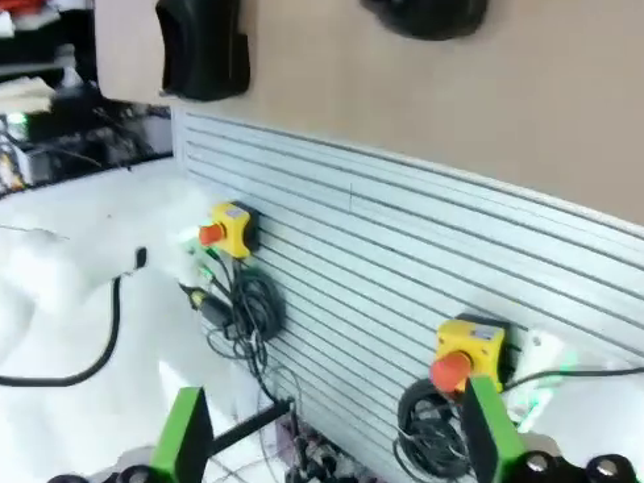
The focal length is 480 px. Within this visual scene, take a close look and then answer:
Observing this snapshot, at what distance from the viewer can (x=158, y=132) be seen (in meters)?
2.83

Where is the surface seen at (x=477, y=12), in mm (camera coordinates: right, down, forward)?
(110, -164, 303)

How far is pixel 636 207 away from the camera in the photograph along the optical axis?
0.28 meters

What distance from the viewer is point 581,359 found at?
0.47m

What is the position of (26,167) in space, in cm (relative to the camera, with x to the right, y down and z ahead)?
(-187.1, -47.9, 261.5)

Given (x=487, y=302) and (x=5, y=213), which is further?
(x=5, y=213)

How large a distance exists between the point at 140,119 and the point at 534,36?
304.9 cm

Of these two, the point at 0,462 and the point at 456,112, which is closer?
the point at 456,112

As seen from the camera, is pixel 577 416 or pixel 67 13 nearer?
pixel 577 416

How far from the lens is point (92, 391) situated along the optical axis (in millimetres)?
1187

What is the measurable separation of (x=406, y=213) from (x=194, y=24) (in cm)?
34.4

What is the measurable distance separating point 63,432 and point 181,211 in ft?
2.51

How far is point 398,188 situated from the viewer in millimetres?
605

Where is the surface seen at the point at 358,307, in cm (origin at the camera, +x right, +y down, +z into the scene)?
(5.6, 10.0, 72.3)

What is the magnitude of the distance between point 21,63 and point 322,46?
1.67 meters

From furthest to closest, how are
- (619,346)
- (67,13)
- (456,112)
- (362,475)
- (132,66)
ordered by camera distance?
(67,13)
(362,475)
(132,66)
(619,346)
(456,112)

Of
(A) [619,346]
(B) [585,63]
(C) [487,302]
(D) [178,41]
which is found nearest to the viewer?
(B) [585,63]

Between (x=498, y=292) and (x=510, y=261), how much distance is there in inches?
1.73

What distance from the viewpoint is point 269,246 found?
0.85 metres

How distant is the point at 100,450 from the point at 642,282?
1332 millimetres

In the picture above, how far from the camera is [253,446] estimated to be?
1.01m

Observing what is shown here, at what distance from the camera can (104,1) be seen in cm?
79.3

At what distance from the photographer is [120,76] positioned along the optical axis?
0.81m
